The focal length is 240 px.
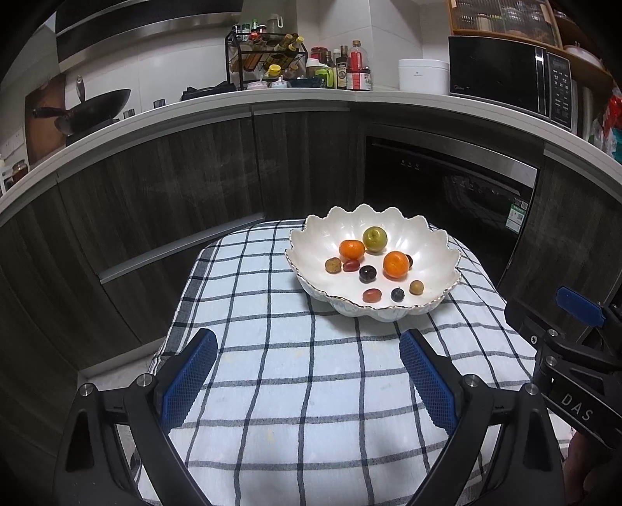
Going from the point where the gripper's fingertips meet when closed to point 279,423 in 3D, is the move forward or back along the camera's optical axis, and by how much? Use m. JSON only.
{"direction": "forward", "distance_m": 0.083}

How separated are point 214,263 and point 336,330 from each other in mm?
275

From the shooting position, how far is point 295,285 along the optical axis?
399 mm

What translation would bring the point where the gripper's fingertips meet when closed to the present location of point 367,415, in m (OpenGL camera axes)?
(0.065, -0.128, -0.086)

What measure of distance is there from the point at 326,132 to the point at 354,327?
0.665m

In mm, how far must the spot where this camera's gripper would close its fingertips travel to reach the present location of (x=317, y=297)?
189

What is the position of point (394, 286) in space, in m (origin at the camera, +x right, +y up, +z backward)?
(0.143, -0.034, -0.374)

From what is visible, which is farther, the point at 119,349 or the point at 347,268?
the point at 119,349

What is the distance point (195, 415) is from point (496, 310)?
1.519 ft

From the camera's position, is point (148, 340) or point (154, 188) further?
point (148, 340)

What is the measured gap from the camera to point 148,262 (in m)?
0.608

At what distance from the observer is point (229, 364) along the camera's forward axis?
0.907 ft

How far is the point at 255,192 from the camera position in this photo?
0.705m

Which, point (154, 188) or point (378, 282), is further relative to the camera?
point (154, 188)

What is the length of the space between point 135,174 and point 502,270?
101.9 cm

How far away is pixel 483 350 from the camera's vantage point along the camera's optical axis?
25.6 centimetres

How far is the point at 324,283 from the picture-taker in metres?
0.387

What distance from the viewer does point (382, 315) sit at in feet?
0.906

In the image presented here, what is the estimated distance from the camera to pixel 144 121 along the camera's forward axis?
1.311ft

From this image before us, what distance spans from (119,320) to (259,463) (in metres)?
0.748

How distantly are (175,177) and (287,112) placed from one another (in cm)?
38.0

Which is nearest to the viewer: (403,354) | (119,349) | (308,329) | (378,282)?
(403,354)

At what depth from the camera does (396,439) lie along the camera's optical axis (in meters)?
0.188

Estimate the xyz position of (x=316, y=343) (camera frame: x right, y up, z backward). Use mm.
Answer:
(12, -103, -305)

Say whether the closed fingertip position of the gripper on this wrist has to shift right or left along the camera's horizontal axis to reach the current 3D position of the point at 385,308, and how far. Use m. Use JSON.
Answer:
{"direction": "right", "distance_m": 0.089}

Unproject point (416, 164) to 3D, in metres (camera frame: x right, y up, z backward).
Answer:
(0.334, 0.310, -0.631)

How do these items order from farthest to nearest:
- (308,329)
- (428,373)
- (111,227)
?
(111,227) → (308,329) → (428,373)
